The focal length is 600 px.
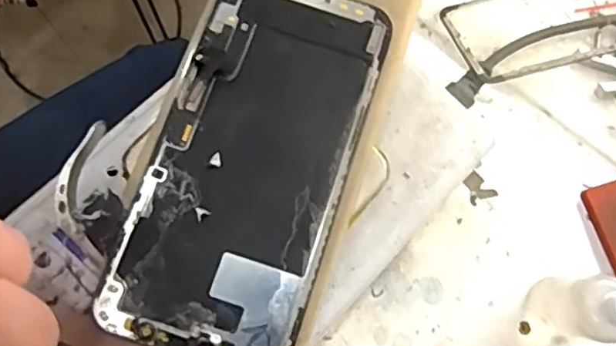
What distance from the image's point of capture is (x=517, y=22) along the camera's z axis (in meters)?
0.398

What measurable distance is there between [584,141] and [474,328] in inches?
5.66

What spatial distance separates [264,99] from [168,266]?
0.070 metres

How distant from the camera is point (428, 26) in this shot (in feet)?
1.296

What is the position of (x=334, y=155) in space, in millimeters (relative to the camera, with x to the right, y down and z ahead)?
(10, -7, 221)

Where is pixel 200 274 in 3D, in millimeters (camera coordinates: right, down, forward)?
(-37, 35, 210)

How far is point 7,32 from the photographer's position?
1161mm

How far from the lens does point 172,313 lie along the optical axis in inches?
8.15

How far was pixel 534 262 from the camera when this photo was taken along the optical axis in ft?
1.232

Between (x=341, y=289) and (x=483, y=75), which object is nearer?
(x=341, y=289)

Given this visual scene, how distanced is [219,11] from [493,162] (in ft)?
0.749

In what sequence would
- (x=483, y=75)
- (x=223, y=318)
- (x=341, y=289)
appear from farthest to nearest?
(x=483, y=75) > (x=341, y=289) > (x=223, y=318)

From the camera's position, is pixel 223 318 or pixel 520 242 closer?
pixel 223 318

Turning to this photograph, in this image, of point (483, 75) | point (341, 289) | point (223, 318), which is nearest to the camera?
point (223, 318)

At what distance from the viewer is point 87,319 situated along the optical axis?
0.670 feet

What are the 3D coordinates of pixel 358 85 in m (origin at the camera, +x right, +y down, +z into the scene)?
(0.020, -0.033, 0.226)

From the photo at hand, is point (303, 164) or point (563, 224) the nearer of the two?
point (303, 164)

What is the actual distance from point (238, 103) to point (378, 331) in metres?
0.194

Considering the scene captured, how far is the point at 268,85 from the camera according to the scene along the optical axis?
22.6 centimetres

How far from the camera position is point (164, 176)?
0.216m

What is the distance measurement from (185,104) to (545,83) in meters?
0.270

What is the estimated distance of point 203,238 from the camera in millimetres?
212

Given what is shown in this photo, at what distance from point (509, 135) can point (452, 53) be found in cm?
6.7
